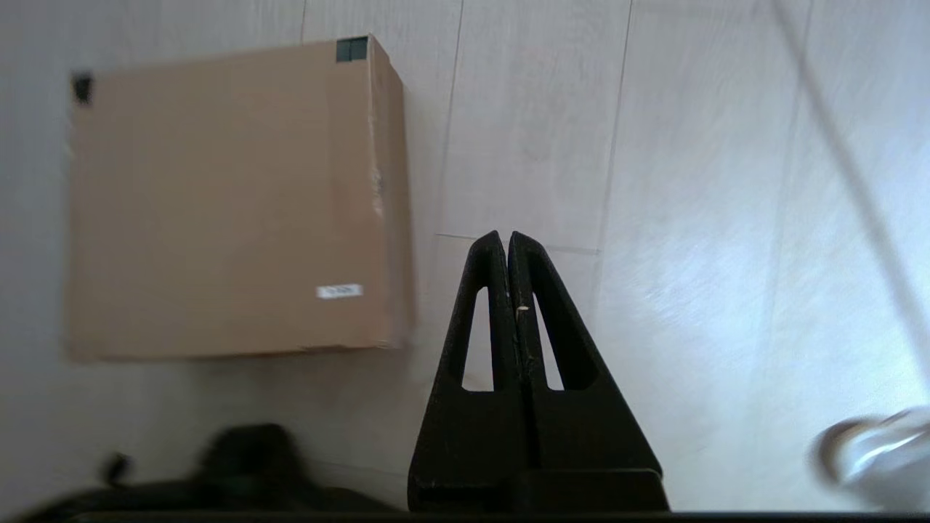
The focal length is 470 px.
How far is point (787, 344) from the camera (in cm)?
62.9
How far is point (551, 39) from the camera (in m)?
0.626
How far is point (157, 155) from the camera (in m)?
0.510
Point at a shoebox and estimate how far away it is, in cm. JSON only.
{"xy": [243, 258], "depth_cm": 49.6}
